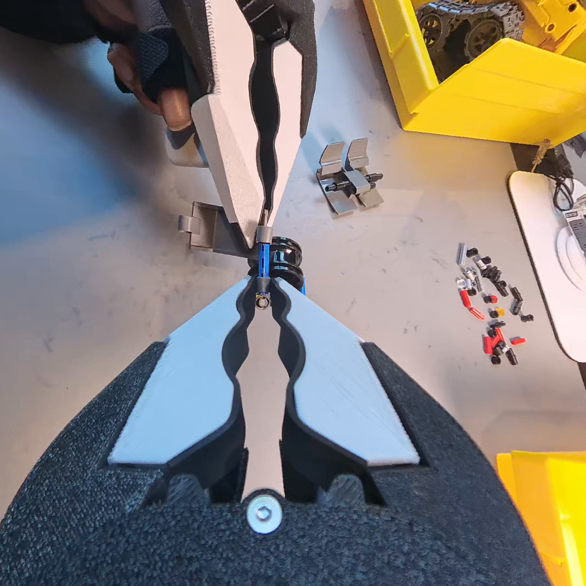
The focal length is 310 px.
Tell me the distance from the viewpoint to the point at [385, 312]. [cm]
26.8
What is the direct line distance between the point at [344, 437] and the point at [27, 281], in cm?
19.4
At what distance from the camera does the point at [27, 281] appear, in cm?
16.7
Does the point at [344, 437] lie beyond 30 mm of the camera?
Yes.
